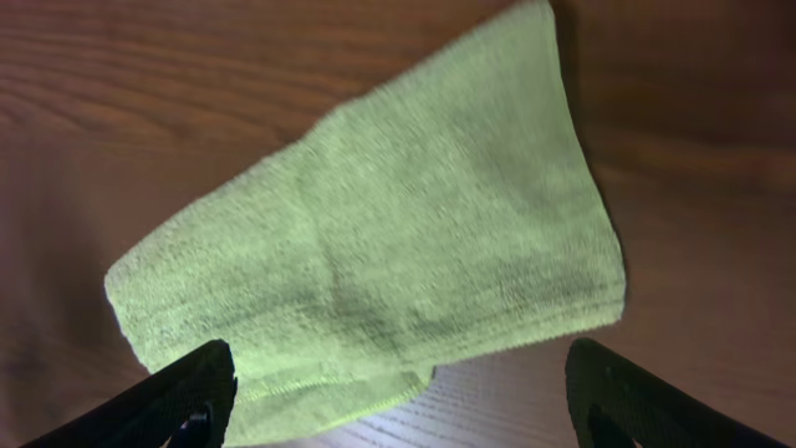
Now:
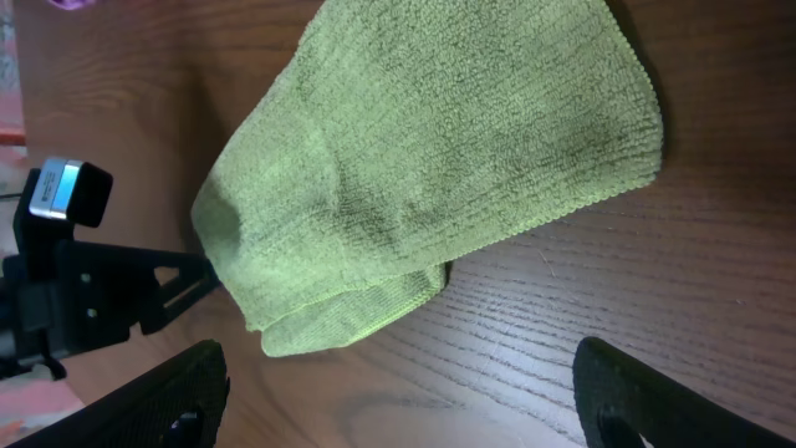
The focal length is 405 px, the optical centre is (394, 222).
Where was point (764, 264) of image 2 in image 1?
[680, 384]
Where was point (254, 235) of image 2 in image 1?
[206, 319]
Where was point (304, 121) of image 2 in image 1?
[294, 210]
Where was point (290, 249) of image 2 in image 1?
[265, 342]
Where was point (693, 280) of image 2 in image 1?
hidden
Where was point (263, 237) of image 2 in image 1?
[222, 323]
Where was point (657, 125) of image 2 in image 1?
[624, 280]
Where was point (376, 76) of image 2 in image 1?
[397, 193]
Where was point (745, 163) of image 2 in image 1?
[674, 316]
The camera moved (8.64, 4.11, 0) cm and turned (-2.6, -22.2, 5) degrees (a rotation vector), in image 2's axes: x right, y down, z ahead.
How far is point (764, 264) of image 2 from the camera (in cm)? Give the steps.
In image 1: (680, 384)
Lens distortion: small
With the camera's turn undone = (680, 384) rotated by (2.6, 22.2, -5) degrees = (1039, 394)
Parallax in x = 1039 - 764 = 275 px
Pixels from centre = 1039 - 394 = 645 px
Depth = (focal length × move right - pixels from centre × move ahead) / parallax = (405 × 8.64 - 645 × 0) / 275 = (3499.2 - 0) / 275 = 3499.2 / 275 = 12.7 cm
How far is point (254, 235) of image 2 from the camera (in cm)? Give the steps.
In image 1: (206, 319)
Lens distortion: small
With the camera's turn undone = (206, 319) rotated by (2.6, 22.2, -5) degrees = (383, 300)
Parallax in x = 383 - 254 = 129 px
Pixels from centre = 383 - 394 = -11 px
Depth = (focal length × move right - pixels from centre × move ahead) / parallax = (405 × 8.64 - (-11) × 0) / 129 = (3499.2 - 0) / 129 = 3499.2 / 129 = 27.1 cm
